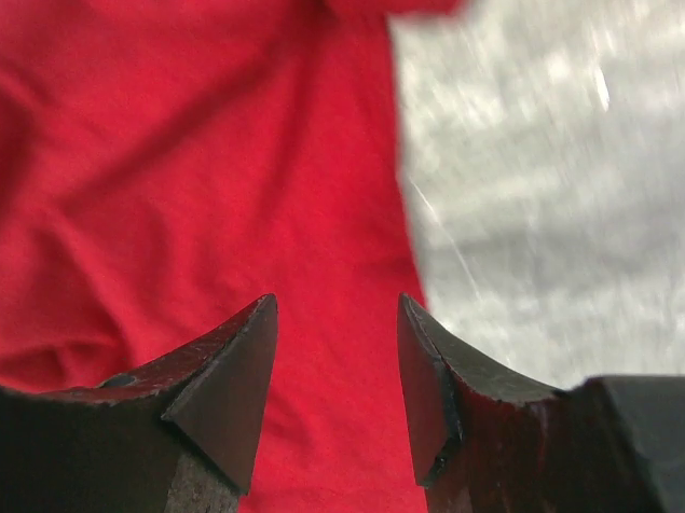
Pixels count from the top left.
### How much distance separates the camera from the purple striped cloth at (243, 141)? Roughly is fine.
I can't answer that: there isn't a purple striped cloth in the photo.

### From where this photo was taken, how far away is point (660, 92)? Roughly is fine.
16cm

### How far off is point (300, 435) from whoever took this picture? Roughly is fine.
23cm

### Point to the red cloth.
(214, 192)

